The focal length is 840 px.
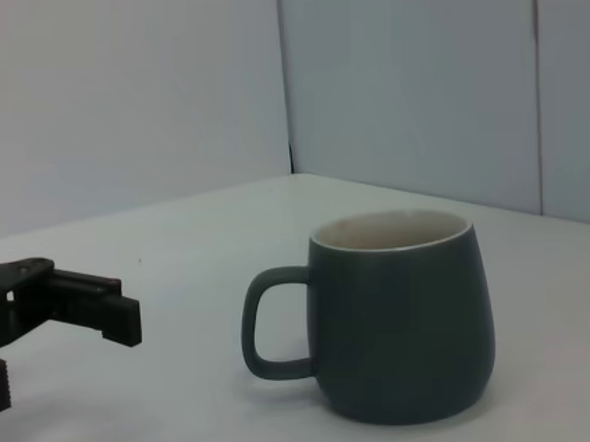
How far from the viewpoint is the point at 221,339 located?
541 millimetres

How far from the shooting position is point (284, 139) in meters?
1.079

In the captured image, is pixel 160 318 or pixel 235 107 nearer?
pixel 160 318

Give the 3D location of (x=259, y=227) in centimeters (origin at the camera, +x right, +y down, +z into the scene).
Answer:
(-3.5, 0.6, 83.2)

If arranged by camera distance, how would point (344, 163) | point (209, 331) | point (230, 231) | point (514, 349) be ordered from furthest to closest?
point (344, 163), point (230, 231), point (209, 331), point (514, 349)

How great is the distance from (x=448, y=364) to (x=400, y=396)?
0.028 m

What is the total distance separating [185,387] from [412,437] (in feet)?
0.465

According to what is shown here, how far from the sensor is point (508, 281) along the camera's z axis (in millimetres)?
598

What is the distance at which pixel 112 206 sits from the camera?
3.172ft

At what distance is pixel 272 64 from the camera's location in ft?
3.445

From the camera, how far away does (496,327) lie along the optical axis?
51.7 centimetres

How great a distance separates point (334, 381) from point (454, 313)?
69mm

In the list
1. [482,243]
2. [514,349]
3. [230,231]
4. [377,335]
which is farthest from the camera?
[230,231]

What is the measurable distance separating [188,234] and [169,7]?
0.292m

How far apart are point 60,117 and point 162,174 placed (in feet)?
0.451

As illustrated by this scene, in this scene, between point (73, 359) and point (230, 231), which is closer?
point (73, 359)

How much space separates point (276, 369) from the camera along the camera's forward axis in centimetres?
45.0

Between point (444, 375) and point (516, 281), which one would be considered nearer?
point (444, 375)

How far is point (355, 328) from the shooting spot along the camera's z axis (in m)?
0.405

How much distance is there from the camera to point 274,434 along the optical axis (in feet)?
1.351

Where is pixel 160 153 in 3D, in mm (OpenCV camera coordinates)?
(-158, -79, 989)

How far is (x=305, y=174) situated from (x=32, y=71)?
14.16 inches

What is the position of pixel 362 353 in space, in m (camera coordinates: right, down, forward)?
(0.032, 0.064, 0.405)
